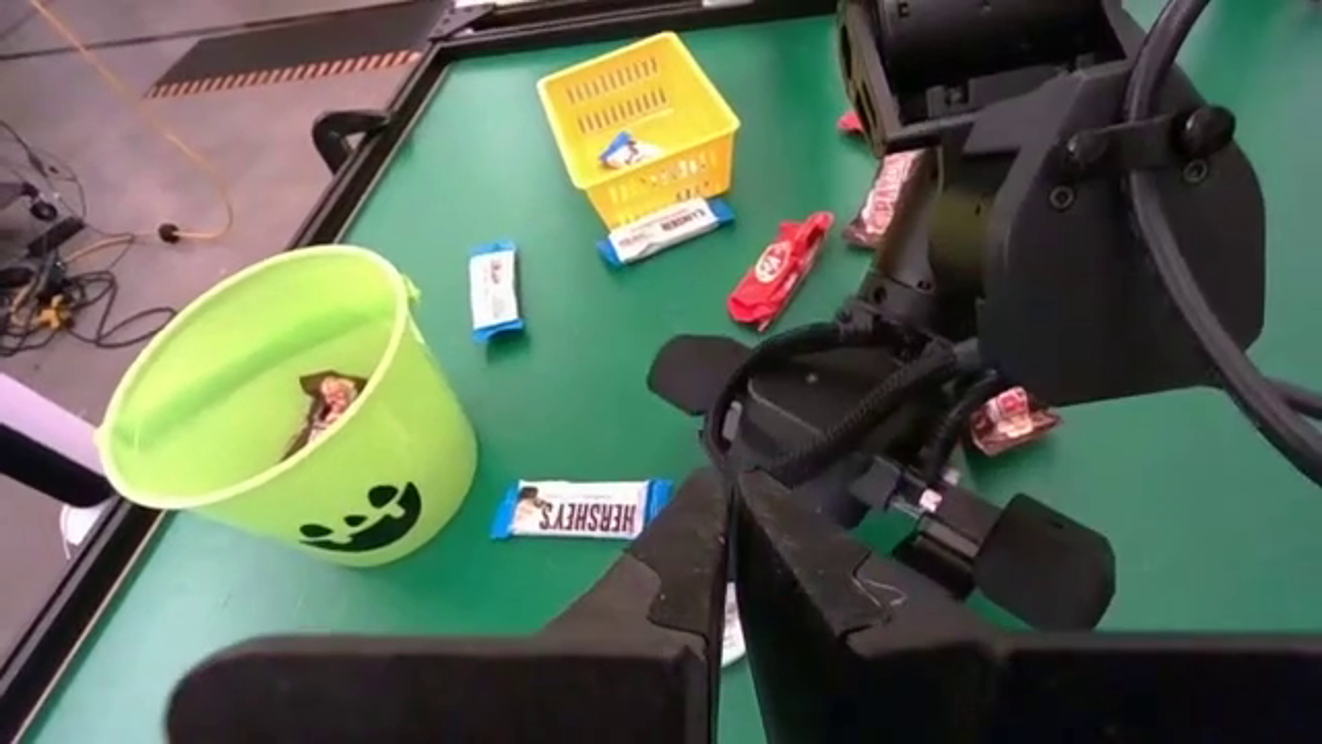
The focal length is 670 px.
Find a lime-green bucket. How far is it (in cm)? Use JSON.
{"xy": [304, 317], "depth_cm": 36.9}
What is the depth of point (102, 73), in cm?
342.6
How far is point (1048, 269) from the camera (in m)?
0.154
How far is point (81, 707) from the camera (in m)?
0.348
